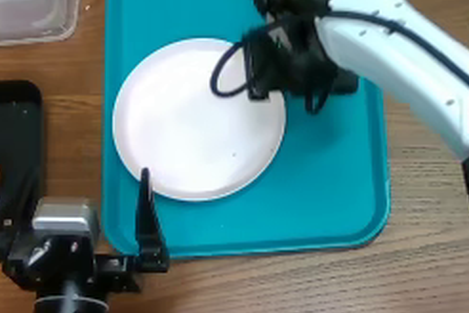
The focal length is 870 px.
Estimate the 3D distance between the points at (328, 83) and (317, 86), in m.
0.012
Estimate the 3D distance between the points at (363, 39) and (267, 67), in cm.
22.8
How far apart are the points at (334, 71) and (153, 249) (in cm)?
24.7
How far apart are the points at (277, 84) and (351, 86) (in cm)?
7.8
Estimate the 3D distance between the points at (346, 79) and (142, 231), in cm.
25.3
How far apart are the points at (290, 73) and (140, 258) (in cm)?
21.8
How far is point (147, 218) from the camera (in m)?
0.707
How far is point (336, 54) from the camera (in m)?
0.655
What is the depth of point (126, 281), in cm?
71.1
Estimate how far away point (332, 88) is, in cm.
83.9
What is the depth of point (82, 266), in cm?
68.3
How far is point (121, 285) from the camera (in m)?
0.722
